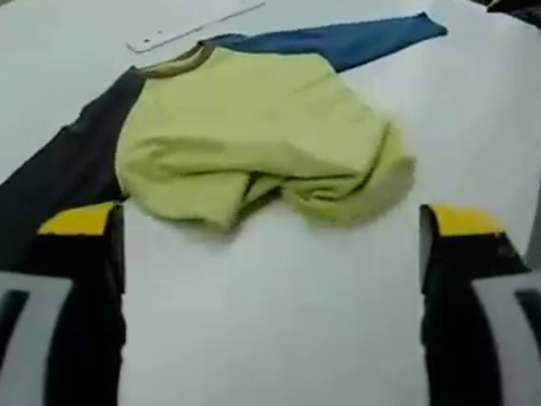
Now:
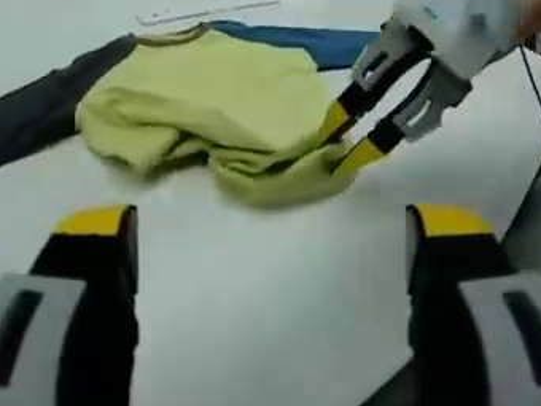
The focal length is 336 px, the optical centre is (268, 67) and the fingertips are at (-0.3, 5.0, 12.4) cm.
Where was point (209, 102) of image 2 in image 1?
[265, 135]
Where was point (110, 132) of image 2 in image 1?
[164, 190]
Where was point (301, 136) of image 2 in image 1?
[370, 149]
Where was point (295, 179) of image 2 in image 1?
[378, 192]
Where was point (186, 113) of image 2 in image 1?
[248, 153]
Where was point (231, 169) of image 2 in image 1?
[314, 199]
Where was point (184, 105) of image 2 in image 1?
[236, 144]
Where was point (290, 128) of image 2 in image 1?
[356, 144]
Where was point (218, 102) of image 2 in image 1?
[273, 132]
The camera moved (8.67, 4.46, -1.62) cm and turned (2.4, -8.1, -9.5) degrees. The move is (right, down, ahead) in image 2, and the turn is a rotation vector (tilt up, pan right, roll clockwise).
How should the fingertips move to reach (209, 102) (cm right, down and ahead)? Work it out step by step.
In image 1: (265, 135)
Lens distortion: small
With the camera's turn undone = (265, 135) rotated by (-2.4, 8.1, 9.5) degrees = (300, 153)
Shift in x = 300 - 209 = 91 px
Pixels from centre = 300 - 268 = 32 px
Depth = (focal length * move right - pixels from centre * move ahead) / shift = (336 * 8.67 - 32 * (-1.62)) / 91 = (2913.12 - (-51.84)) / 91 = 2964.96 / 91 = 32.6 cm
Right of the camera = (x - centre x) * depth / focal length = (209 - 268) * 32.6 / 336 = -5.7 cm
Down from the camera = (y - centre y) * depth / focal length = (102 - 67) * 32.6 / 336 = 3.4 cm
From the fingertips = (right, down, depth) - fingertips = (-5.7, 3.4, 32.6) - (-0.3, 5.0, 12.4) = (-5.4, -1.6, 20.2) cm
If I closed now, would that point be between the fingertips? no
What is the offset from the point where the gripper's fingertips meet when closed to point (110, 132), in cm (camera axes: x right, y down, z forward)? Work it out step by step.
In image 1: (164, 190)
Lens distortion: too large to triangulate
Depth ~ 30.3 cm
Right of the camera ~ -15.6 cm
Down from the camera ~ 6.5 cm
From the fingertips = (right, down, depth) - fingertips = (-15.6, 6.5, 30.3) - (-0.3, 5.0, 12.4) = (-15.3, 1.5, 17.9) cm
If I closed now, would that point be between the fingertips? no
